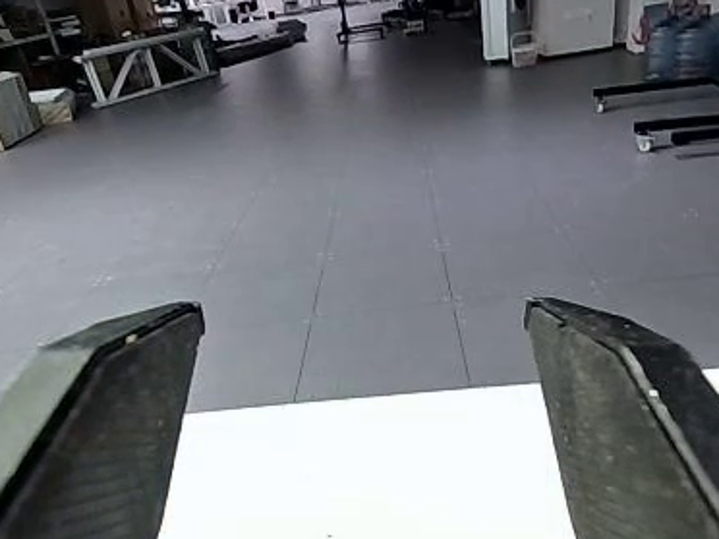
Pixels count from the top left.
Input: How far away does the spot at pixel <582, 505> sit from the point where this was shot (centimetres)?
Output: 8.0
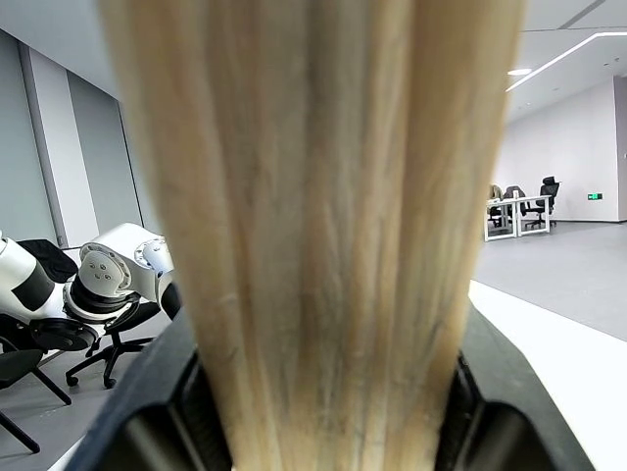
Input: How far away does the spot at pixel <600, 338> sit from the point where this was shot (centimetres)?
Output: 40.4
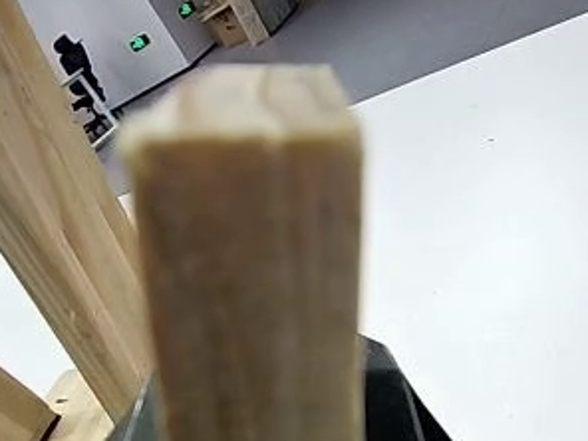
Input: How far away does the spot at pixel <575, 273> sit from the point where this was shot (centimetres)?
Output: 20.9
